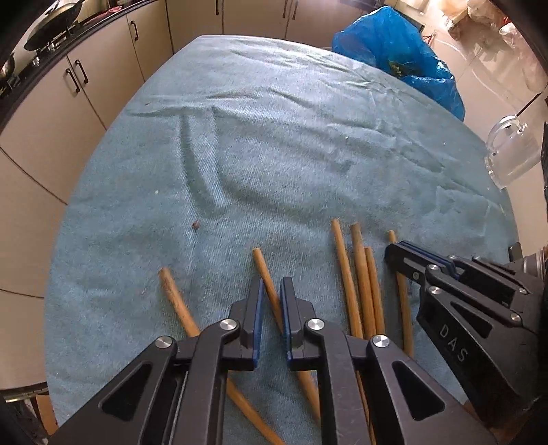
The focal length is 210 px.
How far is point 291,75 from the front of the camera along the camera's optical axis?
206 millimetres

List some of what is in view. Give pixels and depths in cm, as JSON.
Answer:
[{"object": "slanted chopstick", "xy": [261, 265], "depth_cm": 12.9}, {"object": "teal towel", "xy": [274, 144], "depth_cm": 16.4}]

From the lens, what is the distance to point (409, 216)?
161mm

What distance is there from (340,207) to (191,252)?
111mm

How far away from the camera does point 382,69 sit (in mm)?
423

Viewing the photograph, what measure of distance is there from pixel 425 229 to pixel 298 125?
0.15m

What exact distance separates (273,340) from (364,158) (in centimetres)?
16.9

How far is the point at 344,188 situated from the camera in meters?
0.16

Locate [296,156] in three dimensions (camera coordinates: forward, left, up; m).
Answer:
(0.163, -0.020, 0.059)

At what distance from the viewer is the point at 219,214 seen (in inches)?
5.49

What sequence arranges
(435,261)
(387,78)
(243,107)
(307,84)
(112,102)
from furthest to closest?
1. (112,102)
2. (387,78)
3. (307,84)
4. (243,107)
5. (435,261)

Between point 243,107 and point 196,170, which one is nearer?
point 196,170

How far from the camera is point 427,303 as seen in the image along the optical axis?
2.69 inches

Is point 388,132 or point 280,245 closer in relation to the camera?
point 280,245

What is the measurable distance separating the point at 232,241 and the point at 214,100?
0.14 meters

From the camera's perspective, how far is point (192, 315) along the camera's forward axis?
116mm

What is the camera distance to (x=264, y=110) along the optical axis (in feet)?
0.58

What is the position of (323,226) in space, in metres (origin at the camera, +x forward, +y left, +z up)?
(0.147, -0.037, 0.001)
